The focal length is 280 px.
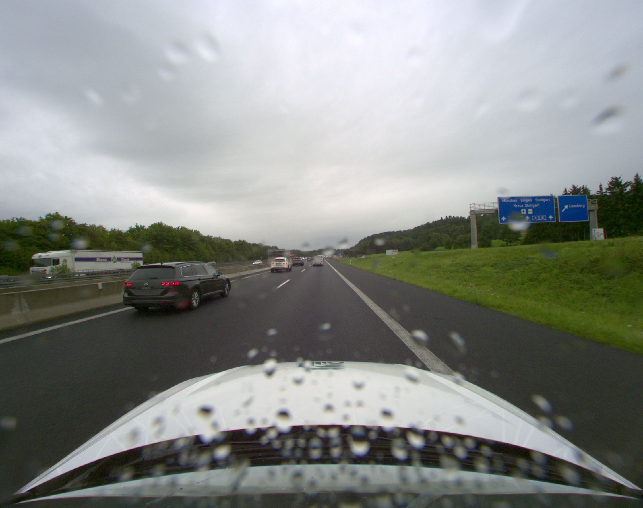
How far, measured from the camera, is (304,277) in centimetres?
2064

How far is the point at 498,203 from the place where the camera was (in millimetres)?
42105

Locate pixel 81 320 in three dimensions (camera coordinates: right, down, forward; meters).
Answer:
(-6.09, 1.68, 6.97)

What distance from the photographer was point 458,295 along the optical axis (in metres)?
10.4

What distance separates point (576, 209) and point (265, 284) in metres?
50.5

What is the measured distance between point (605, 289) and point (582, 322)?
446 centimetres

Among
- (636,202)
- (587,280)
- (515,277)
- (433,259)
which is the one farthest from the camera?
(636,202)

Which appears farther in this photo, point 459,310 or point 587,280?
point 587,280

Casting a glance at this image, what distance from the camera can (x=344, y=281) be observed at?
17.0m

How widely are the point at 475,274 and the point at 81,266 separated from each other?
4473 cm

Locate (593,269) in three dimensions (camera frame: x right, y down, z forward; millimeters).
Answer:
(9708, 535, 10073)

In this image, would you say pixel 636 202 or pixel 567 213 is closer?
pixel 567 213

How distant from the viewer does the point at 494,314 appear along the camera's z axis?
704 cm

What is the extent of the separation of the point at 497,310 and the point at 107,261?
160ft

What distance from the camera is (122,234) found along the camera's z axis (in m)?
71.8

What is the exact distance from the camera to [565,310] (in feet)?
23.0

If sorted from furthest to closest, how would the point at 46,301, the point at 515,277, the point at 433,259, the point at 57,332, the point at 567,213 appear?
the point at 567,213 → the point at 433,259 → the point at 515,277 → the point at 46,301 → the point at 57,332

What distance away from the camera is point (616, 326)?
18.4ft

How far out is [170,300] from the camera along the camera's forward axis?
7.07 m

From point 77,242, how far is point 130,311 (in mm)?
71487

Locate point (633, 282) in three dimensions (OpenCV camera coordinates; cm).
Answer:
(898, 81, 816)

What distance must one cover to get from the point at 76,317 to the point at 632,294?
15.1 metres

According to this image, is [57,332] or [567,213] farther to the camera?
[567,213]
